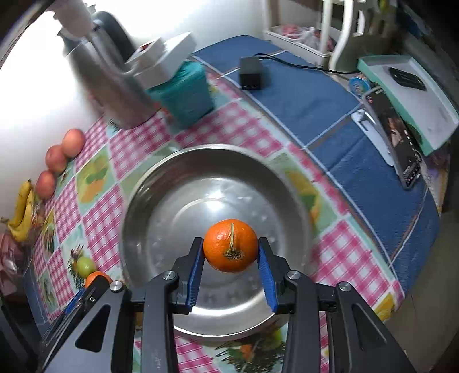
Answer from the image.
Would the tangerine at 230,246 need a longer hook than the black adapter to pull it in to the camera?

no

Trimming the image upward from its lower edge, which of the tangerine at 230,246 or the black adapter is the last to be trimmed off?

the black adapter

